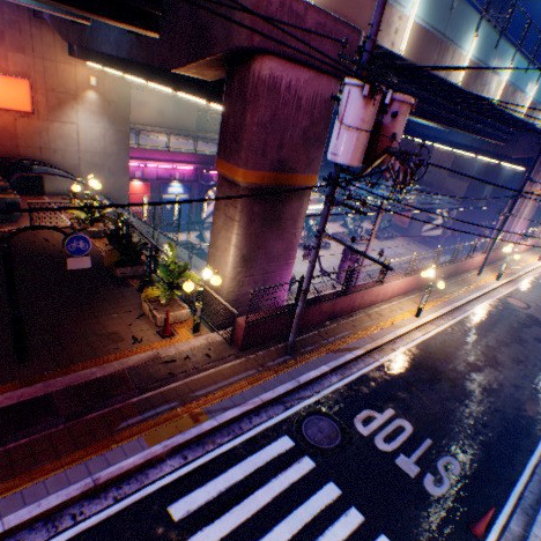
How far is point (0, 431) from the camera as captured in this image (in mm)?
7621

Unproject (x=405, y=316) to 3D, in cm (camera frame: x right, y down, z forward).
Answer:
(596, 205, 1572)

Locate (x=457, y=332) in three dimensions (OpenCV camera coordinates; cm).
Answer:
(838, 280, 1574)

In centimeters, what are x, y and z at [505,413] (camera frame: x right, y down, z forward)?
(775, 471, 1124)

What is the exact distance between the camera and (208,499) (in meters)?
7.24

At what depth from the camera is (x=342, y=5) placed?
11.2 m

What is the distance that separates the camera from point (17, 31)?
20179 millimetres

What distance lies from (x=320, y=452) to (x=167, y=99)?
51.9m

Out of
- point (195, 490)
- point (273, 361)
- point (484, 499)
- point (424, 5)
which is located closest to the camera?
point (195, 490)

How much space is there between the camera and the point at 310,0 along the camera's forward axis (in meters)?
10.5

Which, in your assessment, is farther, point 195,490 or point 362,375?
point 362,375

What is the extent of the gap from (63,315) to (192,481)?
21.4ft

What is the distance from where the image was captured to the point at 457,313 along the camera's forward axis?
57.3 feet

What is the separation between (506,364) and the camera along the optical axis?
46.0ft

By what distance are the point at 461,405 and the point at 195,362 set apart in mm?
8515

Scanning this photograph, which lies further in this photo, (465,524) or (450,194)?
(450,194)

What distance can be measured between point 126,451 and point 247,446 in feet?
8.61

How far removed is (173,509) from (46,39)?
23.5 metres

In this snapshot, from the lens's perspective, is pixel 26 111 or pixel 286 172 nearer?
pixel 286 172

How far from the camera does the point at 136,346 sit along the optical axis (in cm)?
1057

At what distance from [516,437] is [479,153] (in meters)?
32.6

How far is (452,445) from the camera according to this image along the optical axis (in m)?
9.59

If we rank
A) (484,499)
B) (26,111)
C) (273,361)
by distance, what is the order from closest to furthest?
(484,499) < (273,361) < (26,111)
